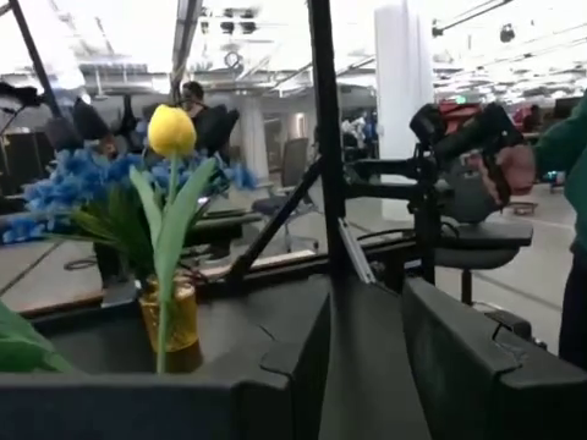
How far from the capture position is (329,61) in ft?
2.451

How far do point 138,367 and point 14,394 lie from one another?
0.544 m

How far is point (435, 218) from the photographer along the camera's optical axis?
2.915 feet

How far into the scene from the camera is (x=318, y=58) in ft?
2.437

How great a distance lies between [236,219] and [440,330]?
1110 millimetres

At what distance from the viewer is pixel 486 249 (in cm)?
170.8

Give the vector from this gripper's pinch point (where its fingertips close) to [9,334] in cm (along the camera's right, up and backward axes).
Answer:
(-13.8, -2.8, -6.7)

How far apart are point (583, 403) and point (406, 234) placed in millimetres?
951

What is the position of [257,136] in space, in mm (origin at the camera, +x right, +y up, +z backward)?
(-458, 1100, -5288)

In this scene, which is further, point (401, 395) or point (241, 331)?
point (241, 331)

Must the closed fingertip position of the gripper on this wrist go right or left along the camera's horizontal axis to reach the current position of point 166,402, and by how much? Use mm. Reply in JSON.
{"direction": "left", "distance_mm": 32}

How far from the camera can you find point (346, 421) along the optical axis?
1.222 feet

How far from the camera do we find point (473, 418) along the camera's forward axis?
61 mm

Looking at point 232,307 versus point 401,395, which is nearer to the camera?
point 401,395

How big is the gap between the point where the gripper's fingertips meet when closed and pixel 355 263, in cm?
67.1

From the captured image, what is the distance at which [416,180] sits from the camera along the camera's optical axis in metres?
0.874

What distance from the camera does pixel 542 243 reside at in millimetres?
3489

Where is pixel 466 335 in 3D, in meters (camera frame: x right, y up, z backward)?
(0.031, -0.021, -0.068)

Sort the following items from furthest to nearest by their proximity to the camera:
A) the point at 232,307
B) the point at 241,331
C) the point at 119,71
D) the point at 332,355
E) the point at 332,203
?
the point at 119,71 → the point at 332,203 → the point at 232,307 → the point at 241,331 → the point at 332,355

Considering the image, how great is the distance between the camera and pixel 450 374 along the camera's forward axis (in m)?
0.070

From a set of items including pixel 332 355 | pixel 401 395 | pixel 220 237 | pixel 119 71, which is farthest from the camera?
pixel 119 71

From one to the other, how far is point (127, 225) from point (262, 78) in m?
5.359

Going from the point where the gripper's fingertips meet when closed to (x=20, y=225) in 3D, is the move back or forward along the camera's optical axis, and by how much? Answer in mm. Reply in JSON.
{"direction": "forward", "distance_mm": 331}

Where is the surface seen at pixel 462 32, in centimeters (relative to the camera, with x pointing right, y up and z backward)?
(224.3, 248.7, -504.1)

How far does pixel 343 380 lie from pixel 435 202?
55.8 centimetres

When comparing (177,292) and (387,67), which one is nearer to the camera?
(177,292)

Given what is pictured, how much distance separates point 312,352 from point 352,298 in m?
0.612
